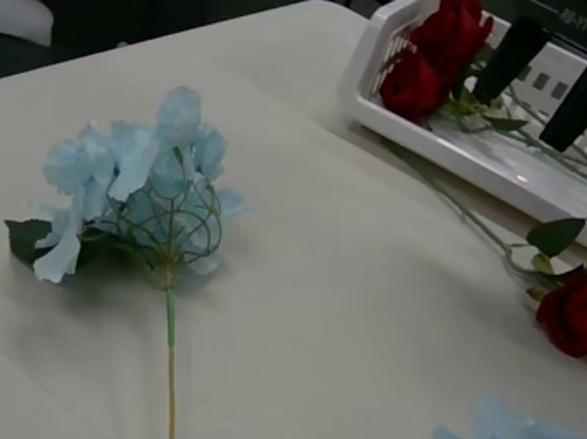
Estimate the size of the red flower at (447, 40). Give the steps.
True span ≈ 9.0 cm
Opposite edges: (427, 61), (481, 7)
Apparent span = √((481 − 427)² + (61 − 7)²) = 76 px
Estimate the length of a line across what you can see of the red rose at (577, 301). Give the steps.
True span ≈ 6.9 cm
Opposite edges: (577, 272), (577, 356)
Apparent span = 356 − 272 = 84 px
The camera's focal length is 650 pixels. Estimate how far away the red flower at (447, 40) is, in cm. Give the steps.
Distance = focal length × true span ÷ apparent span = 650 × 9.0 ÷ 76 = 77.0 cm
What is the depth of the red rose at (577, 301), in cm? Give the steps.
Distance = focal length × true span ÷ apparent span = 650 × 6.9 ÷ 84 = 53.4 cm
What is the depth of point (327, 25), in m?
0.955
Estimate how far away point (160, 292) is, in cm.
45.2
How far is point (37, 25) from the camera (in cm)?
220.3
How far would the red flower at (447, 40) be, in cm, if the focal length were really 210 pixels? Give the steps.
Distance = focal length × true span ÷ apparent span = 210 × 9.0 ÷ 76 = 24.9 cm
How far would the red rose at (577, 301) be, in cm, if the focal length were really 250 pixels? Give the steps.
Distance = focal length × true span ÷ apparent span = 250 × 6.9 ÷ 84 = 20.5 cm
